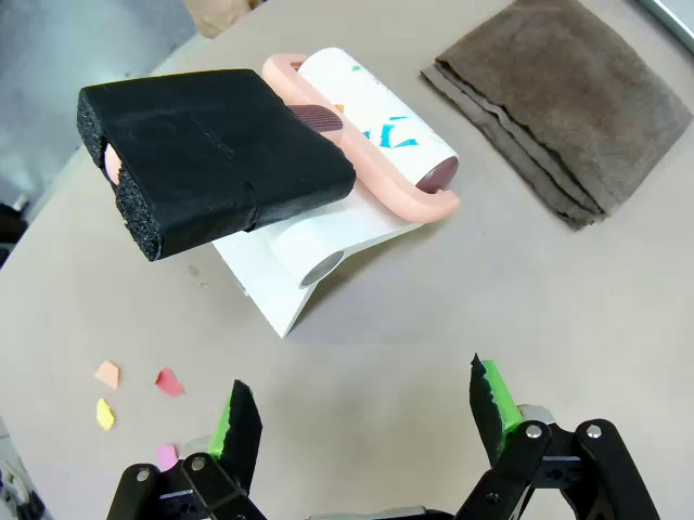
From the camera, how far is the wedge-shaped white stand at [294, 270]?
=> approx. 0.155m
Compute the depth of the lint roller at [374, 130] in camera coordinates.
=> approx. 0.184m
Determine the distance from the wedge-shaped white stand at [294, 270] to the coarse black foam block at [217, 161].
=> approx. 0.054m
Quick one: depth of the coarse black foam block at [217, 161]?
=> approx. 0.120m
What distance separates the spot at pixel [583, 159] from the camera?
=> approx. 0.222m
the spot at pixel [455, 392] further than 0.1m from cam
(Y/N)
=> Y
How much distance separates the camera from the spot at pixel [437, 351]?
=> approx. 0.233m
